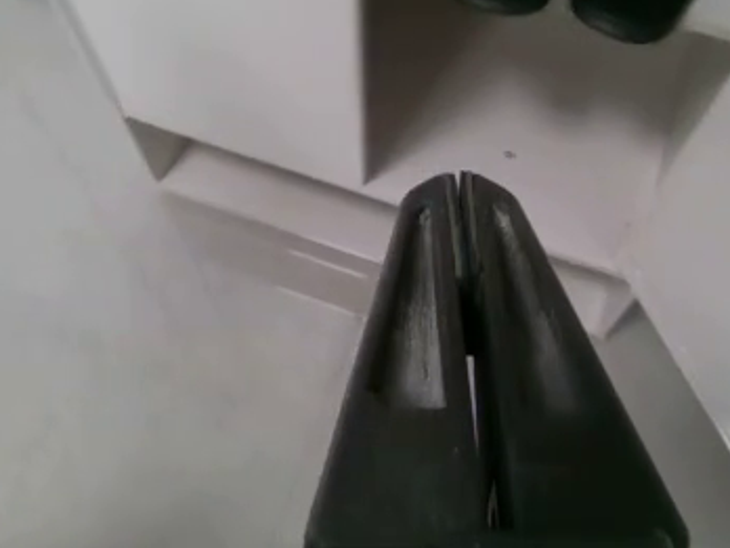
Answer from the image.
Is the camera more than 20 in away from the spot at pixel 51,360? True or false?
True
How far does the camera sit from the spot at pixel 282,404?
About 79.1 cm
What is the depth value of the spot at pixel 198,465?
About 76.8 cm
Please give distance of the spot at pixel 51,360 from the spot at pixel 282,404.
About 28.2 cm
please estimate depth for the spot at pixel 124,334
About 84.4 cm
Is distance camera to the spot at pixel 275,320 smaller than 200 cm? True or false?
True
